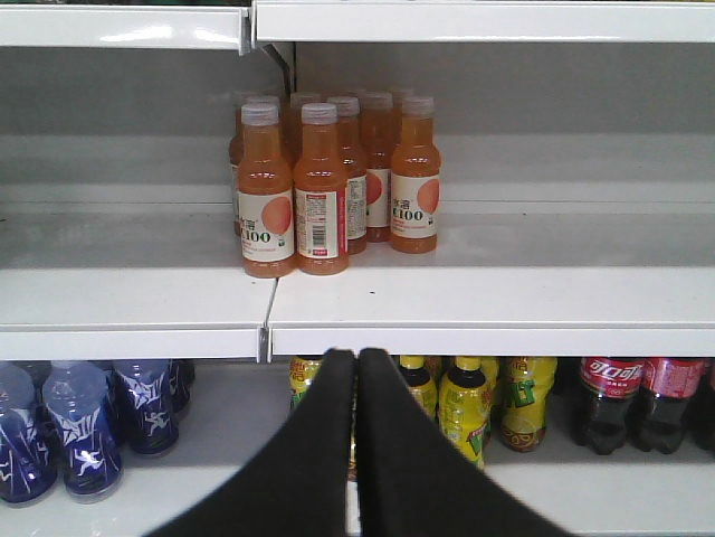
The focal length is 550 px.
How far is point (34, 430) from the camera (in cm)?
71.1
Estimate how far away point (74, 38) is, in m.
0.449
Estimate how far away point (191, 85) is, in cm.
80.9
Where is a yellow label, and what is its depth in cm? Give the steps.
Pixel: (530, 374)
Edges: (503, 401), (546, 404)
Size in the image = √((546 − 503)² + (404 − 401)²) = 43 px
Actual size ≈ 5.9 cm
Distance from the camera = focal length × actual size / size in the image = 550 × 5.9 / 43 = 75.5 cm
